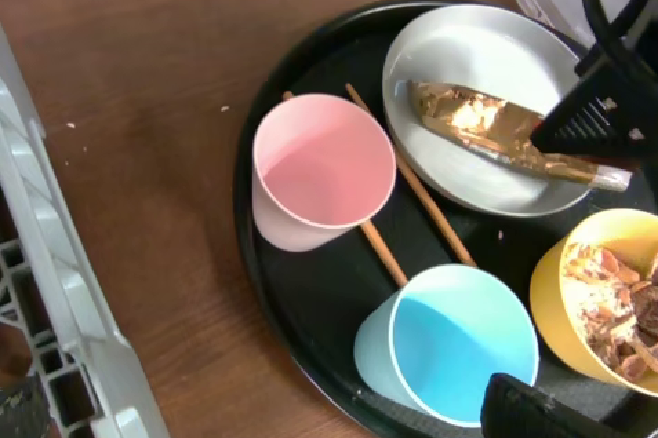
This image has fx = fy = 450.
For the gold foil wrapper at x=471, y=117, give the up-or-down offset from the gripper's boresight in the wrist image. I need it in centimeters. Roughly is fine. In the wrist camera image, the vertical offset of the gold foil wrapper at x=471, y=117 from the gripper's pointing line is 1 cm up.
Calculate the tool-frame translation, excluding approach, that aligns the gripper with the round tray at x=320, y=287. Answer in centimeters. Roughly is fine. Aligning the claw with the round tray at x=320, y=287 in the end effector's frame takes 4 cm to the right and 9 cm down.
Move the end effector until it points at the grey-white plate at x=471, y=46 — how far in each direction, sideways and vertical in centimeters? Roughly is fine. Centering the claw on the grey-white plate at x=471, y=46 means moving it 17 cm to the right and 6 cm up.
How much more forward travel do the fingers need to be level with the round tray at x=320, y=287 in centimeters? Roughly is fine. Along the tool axis, the round tray at x=320, y=287 sits beyond the tool tip by 19 cm.
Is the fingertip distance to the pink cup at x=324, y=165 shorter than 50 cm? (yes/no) Yes
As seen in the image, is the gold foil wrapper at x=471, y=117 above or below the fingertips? In the image, the gold foil wrapper at x=471, y=117 is above the fingertips.
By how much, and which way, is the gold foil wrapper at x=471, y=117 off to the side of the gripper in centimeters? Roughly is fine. The lateral move that lines the hand up with the gold foil wrapper at x=471, y=117 is 15 cm to the right.
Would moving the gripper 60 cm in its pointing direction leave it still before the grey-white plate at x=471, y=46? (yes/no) No
